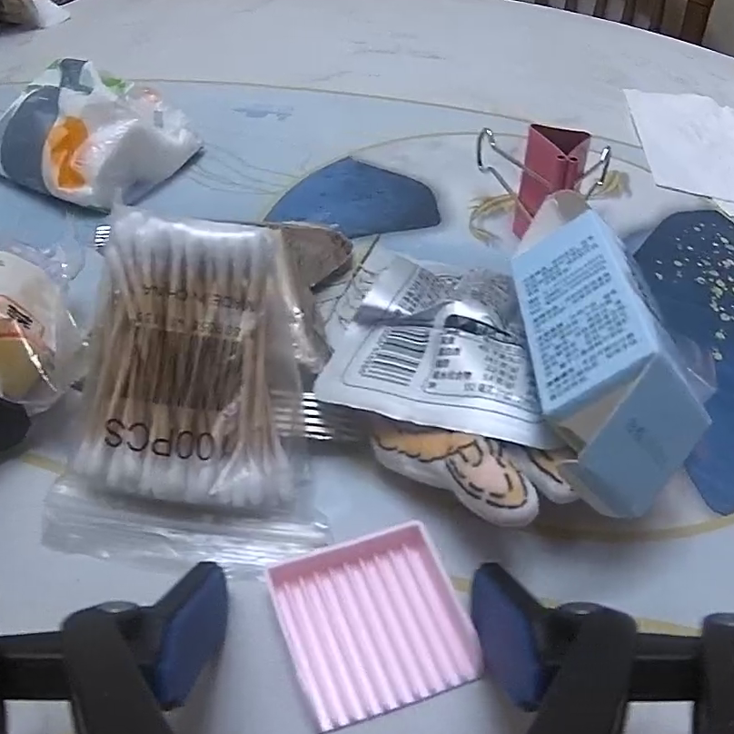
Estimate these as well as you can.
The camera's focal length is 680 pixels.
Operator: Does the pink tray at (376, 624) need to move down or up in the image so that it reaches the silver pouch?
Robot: up
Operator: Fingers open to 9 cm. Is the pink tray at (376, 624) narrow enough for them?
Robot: yep
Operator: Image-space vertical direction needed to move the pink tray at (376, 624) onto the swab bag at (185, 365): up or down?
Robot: up
